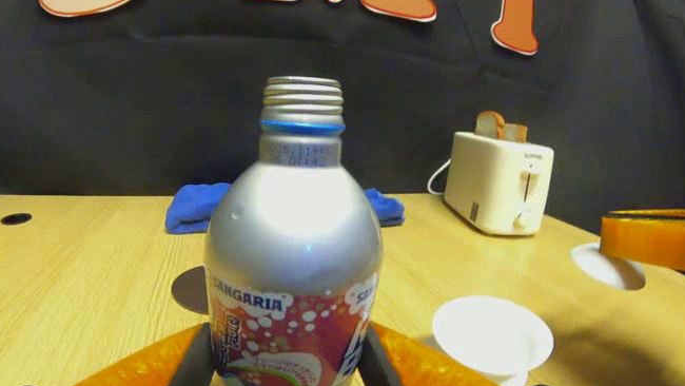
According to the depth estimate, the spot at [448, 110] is 64.2 cm from the camera.
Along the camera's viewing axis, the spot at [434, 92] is 61.2 cm out.
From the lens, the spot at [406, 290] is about 32.0 cm away.
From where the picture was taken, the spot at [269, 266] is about 8.9 cm away.
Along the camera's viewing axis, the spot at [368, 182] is 64.5 cm out.
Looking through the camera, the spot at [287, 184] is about 9.6 cm away.
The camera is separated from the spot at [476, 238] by 48.7 cm.
